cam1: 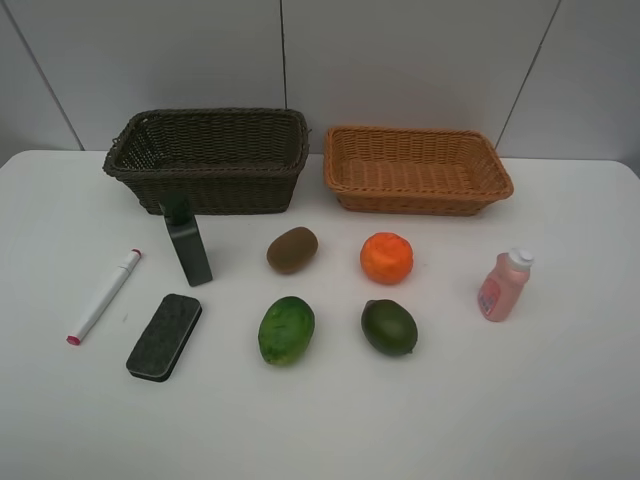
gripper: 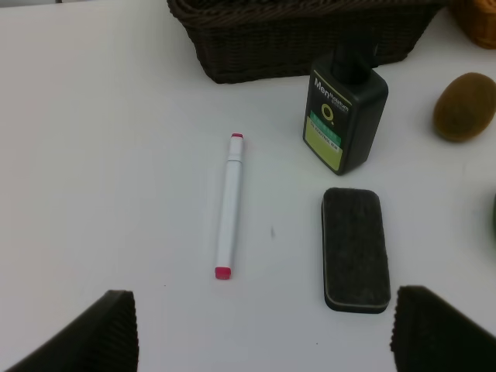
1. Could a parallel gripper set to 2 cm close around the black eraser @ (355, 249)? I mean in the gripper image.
No.
